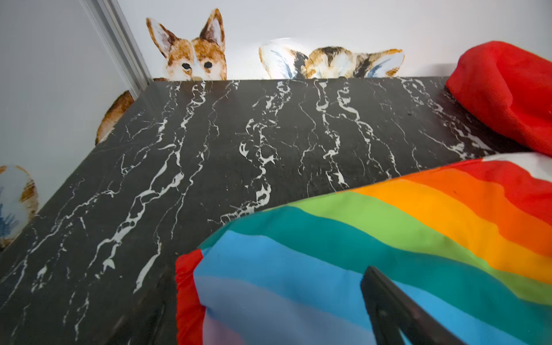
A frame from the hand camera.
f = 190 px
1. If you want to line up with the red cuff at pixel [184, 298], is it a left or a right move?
left
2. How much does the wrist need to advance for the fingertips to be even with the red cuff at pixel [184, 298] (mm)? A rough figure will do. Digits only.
15
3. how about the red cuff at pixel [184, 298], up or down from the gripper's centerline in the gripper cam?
down
